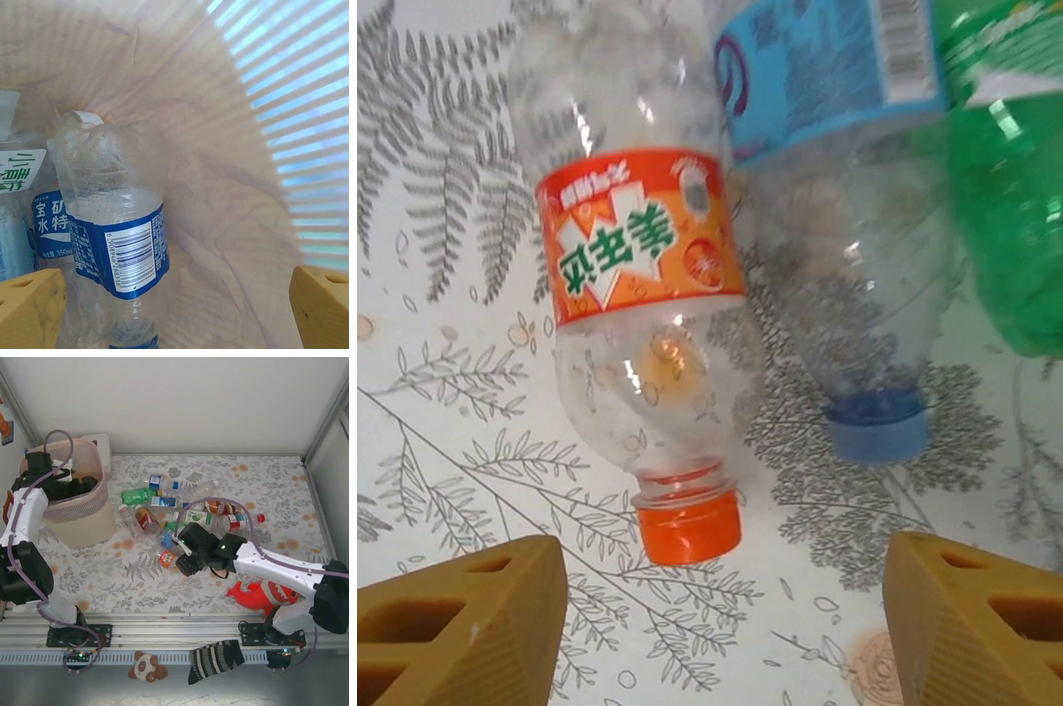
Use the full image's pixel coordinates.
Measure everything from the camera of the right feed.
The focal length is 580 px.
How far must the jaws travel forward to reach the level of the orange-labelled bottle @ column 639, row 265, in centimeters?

7.7cm

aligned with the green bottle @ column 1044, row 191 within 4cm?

no

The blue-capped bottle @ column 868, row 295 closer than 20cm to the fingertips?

yes

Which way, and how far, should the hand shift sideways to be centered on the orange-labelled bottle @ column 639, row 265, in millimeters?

left by 22mm

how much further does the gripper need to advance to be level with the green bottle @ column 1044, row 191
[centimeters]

9.6cm

